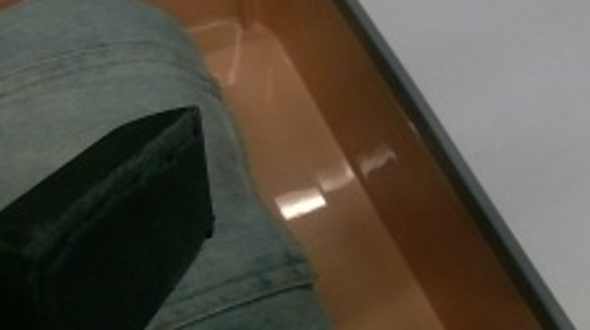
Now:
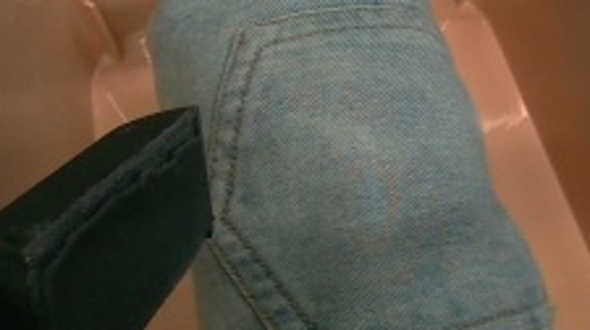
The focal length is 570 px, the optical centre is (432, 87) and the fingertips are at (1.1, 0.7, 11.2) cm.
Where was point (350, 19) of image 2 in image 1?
[74, 64]
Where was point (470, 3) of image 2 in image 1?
[260, 25]
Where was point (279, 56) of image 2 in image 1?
[4, 107]
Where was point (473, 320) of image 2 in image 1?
[197, 291]
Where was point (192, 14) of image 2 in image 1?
out of view
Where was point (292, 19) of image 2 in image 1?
[16, 74]
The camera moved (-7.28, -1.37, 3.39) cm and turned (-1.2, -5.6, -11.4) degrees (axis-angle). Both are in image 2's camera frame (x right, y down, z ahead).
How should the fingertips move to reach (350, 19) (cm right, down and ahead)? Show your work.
Same point in image 1: (74, 64)
Lens distortion: small
With the camera's turn undone = (74, 64) rotated by (1.2, 5.6, 11.4) degrees = (158, -8)
Parallax in x = 158 - 350 = -192 px
Pixels from centre = 158 - 432 = -274 px
Depth = (focal length * move right - pixels from centre * move ahead) / parallax = (570 * (-7.28) - (-274) * 3.39) / (-192) = (-4149.6 - (-928.86)) / (-192) = -3220.74 / (-192) = 16.8 cm
Right of the camera = (x - centre x) * depth / focal length = (350 - 432) * 16.8 / 570 = -2.4 cm
Down from the camera = (y - centre y) * depth / focal length = (19 - 87) * 16.8 / 570 = -2.0 cm
From the fingertips = (right, down, depth) - fingertips = (-2.4, -2.0, 16.8) - (1.1, 0.7, 11.2) = (-3.5, -2.7, 5.6) cm
Between the fingers? no
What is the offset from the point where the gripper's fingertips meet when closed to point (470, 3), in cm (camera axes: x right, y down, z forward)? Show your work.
Same point in image 1: (260, 25)
Lens distortion: small
With the camera's turn undone = (260, 25) rotated by (1.2, 5.6, 11.4) degrees = (335, -12)
Parallax in x = 335 - 470 = -135 px
Pixels from centre = 335 - 432 = -97 px
Depth = (focal length * move right - pixels from centre * move ahead) / parallax = (570 * (-7.28) - (-97) * 3.39) / (-135) = (-4149.6 - (-328.83)) / (-135) = -3820.77 / (-135) = 28.3 cm
Right of the camera = (x - centre x) * depth / focal length = (470 - 432) * 28.3 / 570 = 1.9 cm
Down from the camera = (y - centre y) * depth / focal length = (3 - 87) * 28.3 / 570 = -4.2 cm
From the fingertips = (right, down, depth) - fingertips = (1.9, -4.2, 28.3) - (1.1, 0.7, 11.2) = (0.8, -4.9, 17.1) cm
Between the fingers? no
